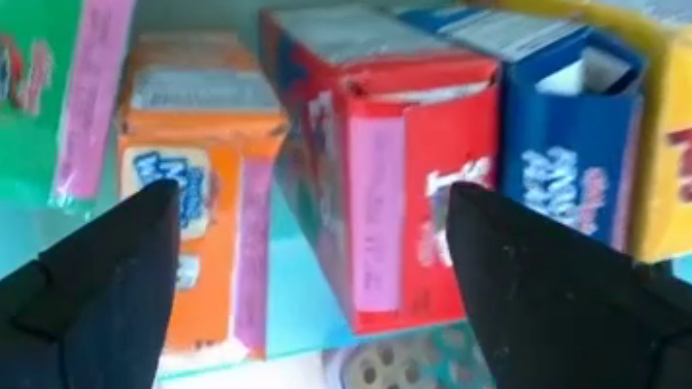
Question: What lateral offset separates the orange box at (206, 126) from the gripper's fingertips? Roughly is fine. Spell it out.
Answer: left two centimetres

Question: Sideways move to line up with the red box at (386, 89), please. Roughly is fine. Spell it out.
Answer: right two centimetres

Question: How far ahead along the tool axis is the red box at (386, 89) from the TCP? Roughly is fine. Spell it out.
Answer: five centimetres

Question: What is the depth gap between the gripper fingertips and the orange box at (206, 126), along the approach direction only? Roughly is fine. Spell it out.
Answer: four centimetres

